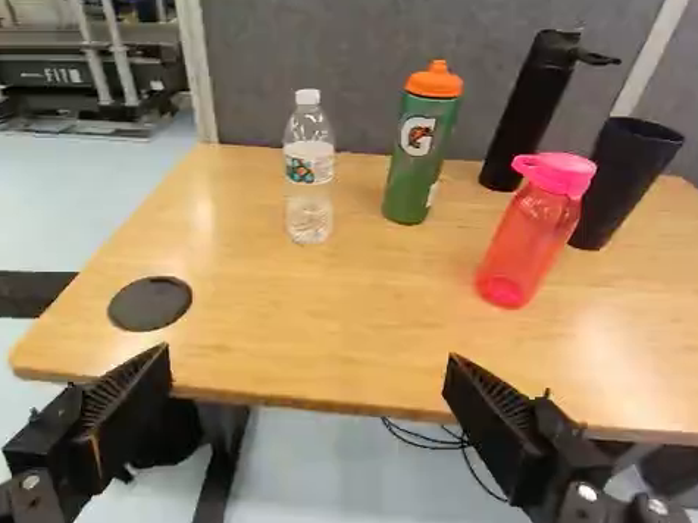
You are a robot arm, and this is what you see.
(1) the orange cap located at (435,81) broader than 0.14 m
[A] Yes
[B] No
Solution: B
(2) how long the pink lid located at (560,172) is?
[A] 0.15 m
[B] 0.07 m
Solution: B
(3) Compared to 0.05 m, is the pink lid located at (560,172) wider?
[A] Yes
[B] No
Solution: B
